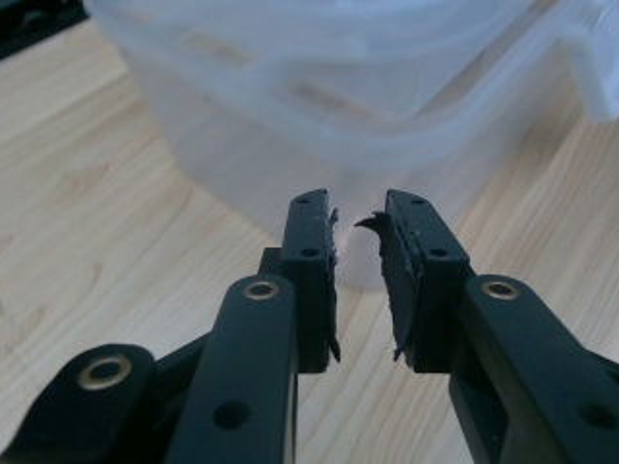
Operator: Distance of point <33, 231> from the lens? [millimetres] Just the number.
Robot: 245
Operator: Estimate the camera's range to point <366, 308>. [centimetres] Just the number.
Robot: 20.0
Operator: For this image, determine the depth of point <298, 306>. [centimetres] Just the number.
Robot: 8.5
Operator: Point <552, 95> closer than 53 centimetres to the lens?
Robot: Yep
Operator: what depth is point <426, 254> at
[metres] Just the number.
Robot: 0.081
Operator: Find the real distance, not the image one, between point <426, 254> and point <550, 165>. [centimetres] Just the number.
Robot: 20.7
